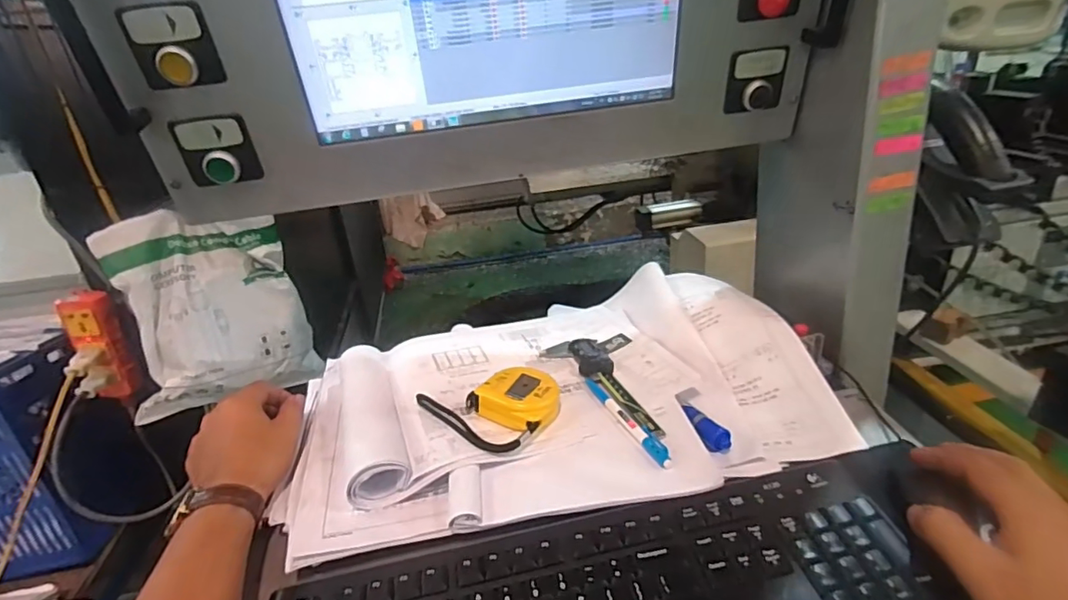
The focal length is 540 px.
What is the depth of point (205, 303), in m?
0.680
